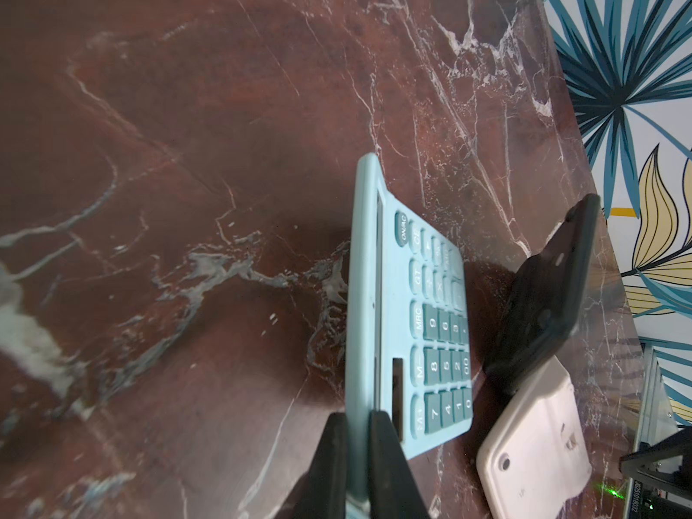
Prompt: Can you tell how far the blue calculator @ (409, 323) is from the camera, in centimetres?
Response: roughly 12.8 cm

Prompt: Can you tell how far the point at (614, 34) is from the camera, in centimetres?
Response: roughly 43.5 cm

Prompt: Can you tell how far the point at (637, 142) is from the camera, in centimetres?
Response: roughly 46.8 cm

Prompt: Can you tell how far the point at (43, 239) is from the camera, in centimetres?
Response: roughly 10.5 cm

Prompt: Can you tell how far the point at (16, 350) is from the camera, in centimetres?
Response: roughly 9.9 cm

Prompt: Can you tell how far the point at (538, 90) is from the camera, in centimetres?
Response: roughly 38.0 cm

